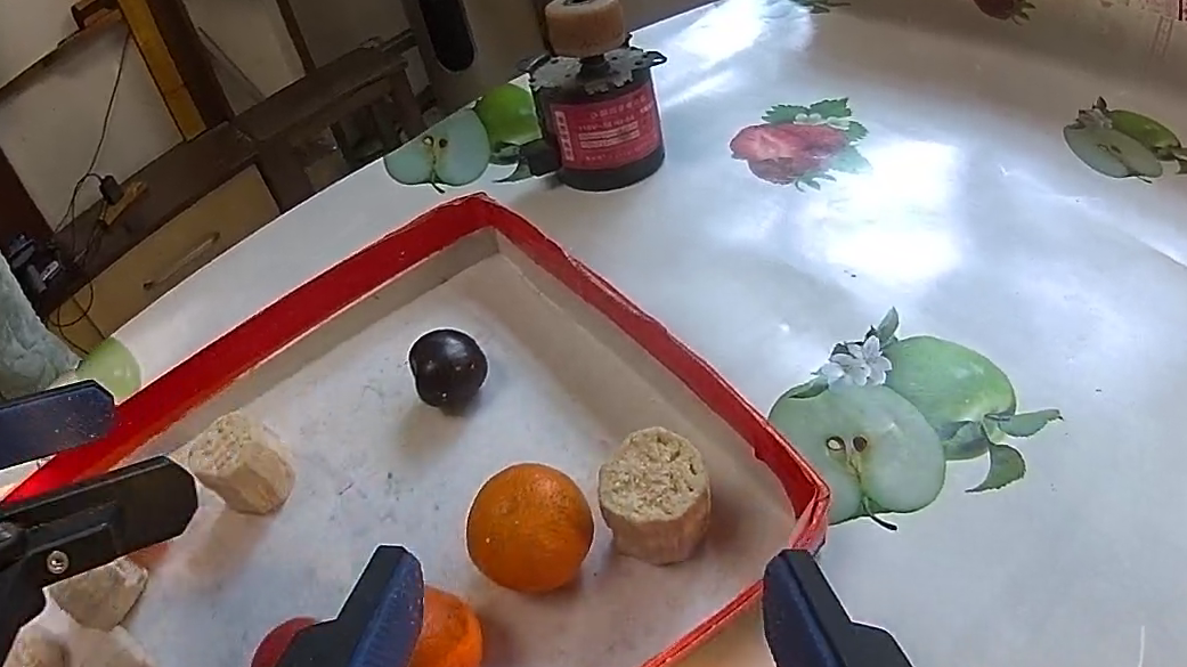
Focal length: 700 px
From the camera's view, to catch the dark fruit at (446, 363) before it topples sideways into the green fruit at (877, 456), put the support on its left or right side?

right

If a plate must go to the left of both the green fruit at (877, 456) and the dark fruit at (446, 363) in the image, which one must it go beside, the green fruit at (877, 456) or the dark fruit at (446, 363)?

the dark fruit

